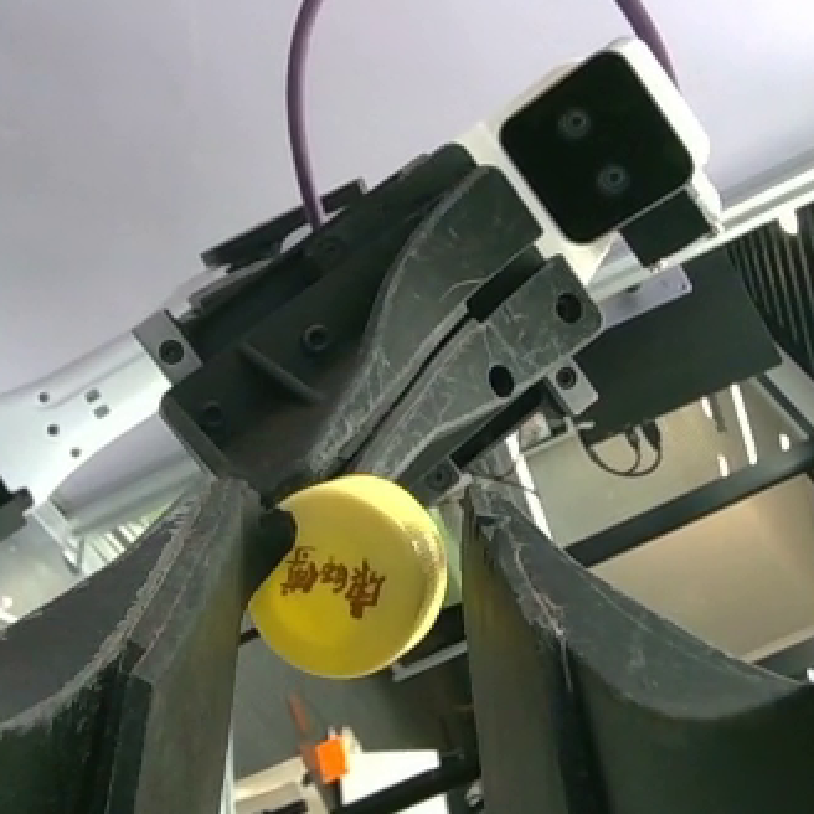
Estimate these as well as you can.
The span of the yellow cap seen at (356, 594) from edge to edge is 0.025 m.
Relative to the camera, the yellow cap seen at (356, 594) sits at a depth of 0.150 m.
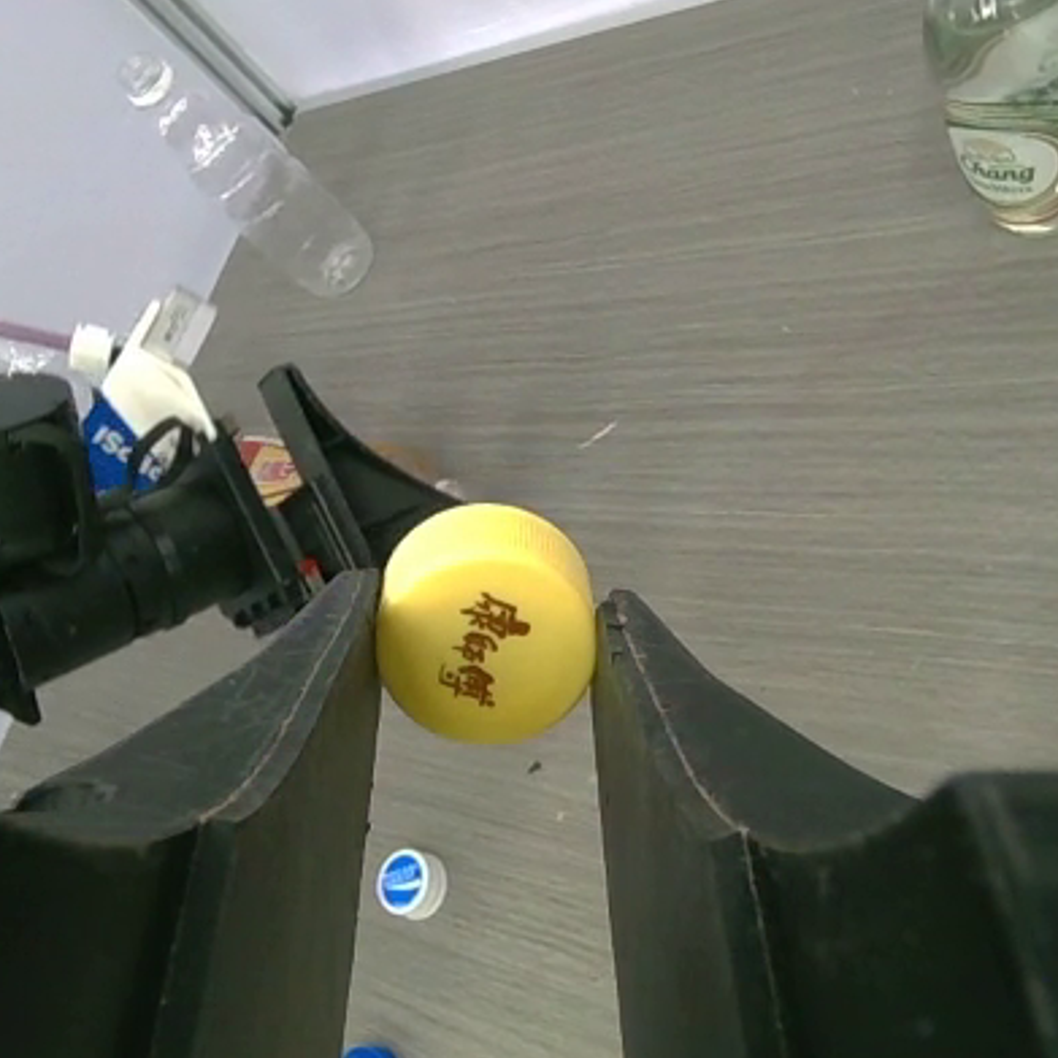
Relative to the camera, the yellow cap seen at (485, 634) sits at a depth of 0.132 m.
